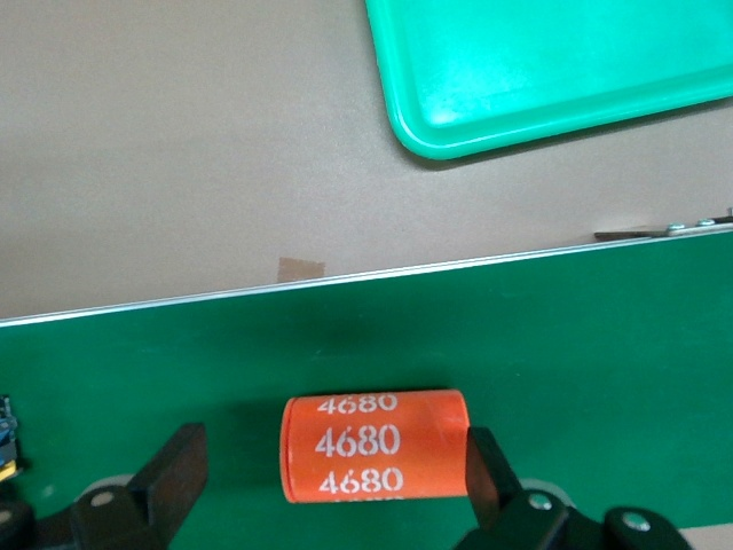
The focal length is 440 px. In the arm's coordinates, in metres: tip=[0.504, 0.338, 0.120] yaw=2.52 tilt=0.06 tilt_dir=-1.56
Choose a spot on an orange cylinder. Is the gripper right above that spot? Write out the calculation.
Orange cylinder: at (357, 446)
Going straight down, the gripper lands at: (345, 414)
Gap right in the picture ~ 0.006 m
Gap up in the picture ~ -0.010 m
Picture right, in the arm's axes = (cos(yaw), sin(yaw)) = (cos(2.52), sin(2.52)) = (-0.813, 0.582)
Picture up, in the arm's axes = (-sin(yaw), cos(yaw)) = (-0.582, -0.813)
Move = gap right * picture right + gap up * picture up = 0.006 * (-0.813, 0.582) + (-0.010) * (-0.582, -0.813) = (0.001, 0.012) m
Target = tip + move = (0.504, 0.338) + (0.001, 0.012) = (0.505, 0.350) m
Length of the move = sqrt(0.001**2 + 0.012**2) = 0.012 m
Lined up (within 0.02 m)? 0.012 < 0.02, so yes
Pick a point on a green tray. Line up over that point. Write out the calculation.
Green tray: at (482, 75)
Going straight down, the gripper lands at: (345, 414)
Gap right in the picture ~ 0.079 m
Gap up in the picture ~ 0.173 m
Picture right, in the arm's axes = (cos(yaw), sin(yaw)) = (cos(2.52), sin(2.52)) = (-0.813, 0.582)
Picture up, in the arm's axes = (-sin(yaw), cos(yaw)) = (-0.582, -0.813)
Move = gap right * picture right + gap up * picture up = 0.079 * (-0.813, 0.582) + 0.173 * (-0.582, -0.813) = (-0.165, -0.095) m
Target = tip + move = (0.504, 0.338) + (-0.165, -0.095) = (0.339, 0.243) m
Length of the move = sqrt((-0.165)**2 + (-0.095)**2) = 0.190 m
Lined up to begin with (within 0.02 m)? 0.190 >= 0.02, so no
